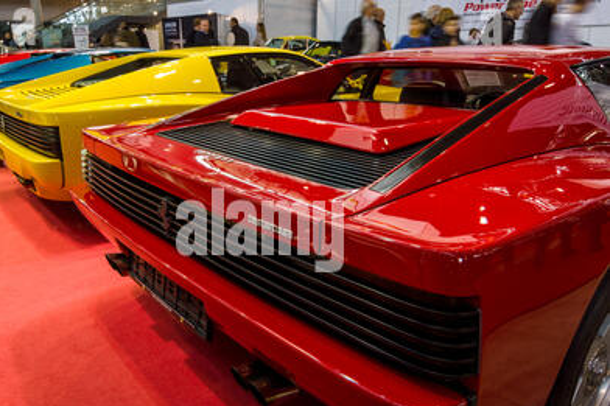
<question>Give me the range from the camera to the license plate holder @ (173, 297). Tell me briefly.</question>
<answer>That's 8.9ft.</answer>
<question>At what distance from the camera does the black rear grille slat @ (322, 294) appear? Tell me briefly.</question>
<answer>Somewhere near 6.8ft.</answer>
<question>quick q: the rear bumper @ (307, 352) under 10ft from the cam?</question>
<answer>yes</answer>
